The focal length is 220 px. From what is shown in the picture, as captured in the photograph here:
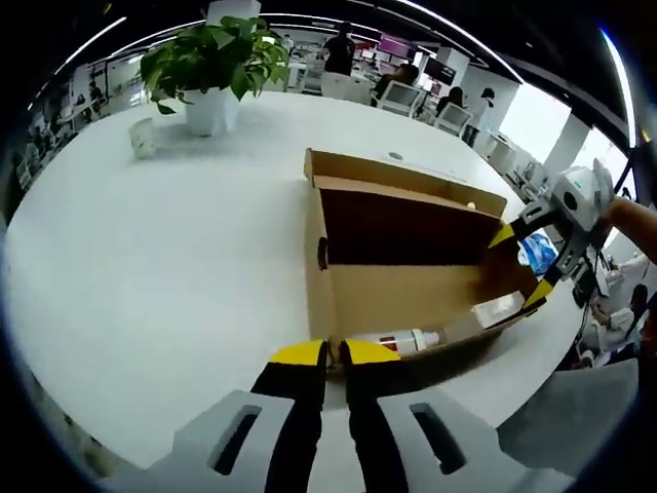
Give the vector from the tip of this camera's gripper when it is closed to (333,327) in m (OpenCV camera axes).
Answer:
(0.001, -0.003, -0.004)

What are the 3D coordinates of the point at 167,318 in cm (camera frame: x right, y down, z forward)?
(-17.4, 7.7, 16.5)

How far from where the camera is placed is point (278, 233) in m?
0.271

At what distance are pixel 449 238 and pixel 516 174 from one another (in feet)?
15.929

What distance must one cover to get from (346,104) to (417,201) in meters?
0.824

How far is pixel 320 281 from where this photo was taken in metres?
0.150

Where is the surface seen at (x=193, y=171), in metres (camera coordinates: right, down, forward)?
(-0.262, -0.135, 0.319)

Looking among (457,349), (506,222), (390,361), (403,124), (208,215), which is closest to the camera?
(390,361)

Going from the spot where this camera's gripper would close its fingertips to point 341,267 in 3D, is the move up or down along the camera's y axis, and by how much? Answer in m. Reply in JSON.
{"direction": "up", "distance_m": 0.024}

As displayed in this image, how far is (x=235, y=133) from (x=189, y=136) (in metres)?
0.129

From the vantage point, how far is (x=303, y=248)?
0.869ft

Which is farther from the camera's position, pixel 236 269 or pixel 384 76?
pixel 384 76

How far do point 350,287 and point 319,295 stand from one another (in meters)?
0.090

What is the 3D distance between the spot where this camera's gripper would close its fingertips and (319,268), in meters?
0.048

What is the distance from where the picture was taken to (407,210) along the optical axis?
0.233 metres

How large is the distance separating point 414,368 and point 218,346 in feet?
0.652

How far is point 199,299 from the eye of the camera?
0.190 meters

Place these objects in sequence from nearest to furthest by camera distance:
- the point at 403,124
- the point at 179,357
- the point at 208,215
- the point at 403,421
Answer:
1. the point at 403,421
2. the point at 179,357
3. the point at 208,215
4. the point at 403,124

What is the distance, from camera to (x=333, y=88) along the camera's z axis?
2.236 m

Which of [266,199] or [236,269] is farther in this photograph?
[266,199]

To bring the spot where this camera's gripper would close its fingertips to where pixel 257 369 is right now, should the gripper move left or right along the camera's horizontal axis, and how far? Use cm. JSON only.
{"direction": "left", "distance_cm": 6.9}

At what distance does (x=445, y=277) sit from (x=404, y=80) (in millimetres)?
2561

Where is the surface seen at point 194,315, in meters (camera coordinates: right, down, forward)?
(-0.144, 0.072, 0.178)

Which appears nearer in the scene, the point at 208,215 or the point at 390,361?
the point at 390,361

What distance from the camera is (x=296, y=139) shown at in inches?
18.32

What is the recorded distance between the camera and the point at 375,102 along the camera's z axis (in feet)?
7.335

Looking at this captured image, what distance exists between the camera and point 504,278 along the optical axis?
25.5cm
